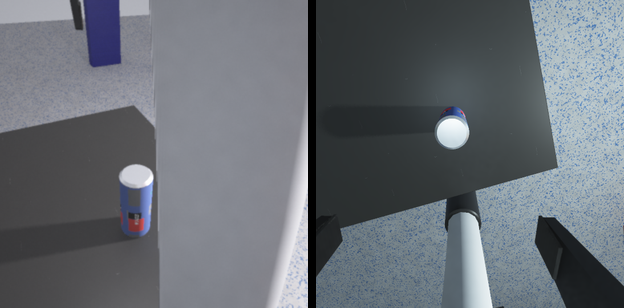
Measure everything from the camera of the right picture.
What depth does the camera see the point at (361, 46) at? roughly 0.378m
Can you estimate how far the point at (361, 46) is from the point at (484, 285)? roughly 0.466m
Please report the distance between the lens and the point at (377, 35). roughly 0.374m
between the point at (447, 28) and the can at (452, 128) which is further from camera the point at (447, 28)
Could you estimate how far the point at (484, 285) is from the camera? roughly 0.306m
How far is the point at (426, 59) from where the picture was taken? roughly 0.394m
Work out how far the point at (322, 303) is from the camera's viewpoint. roughly 1.459m
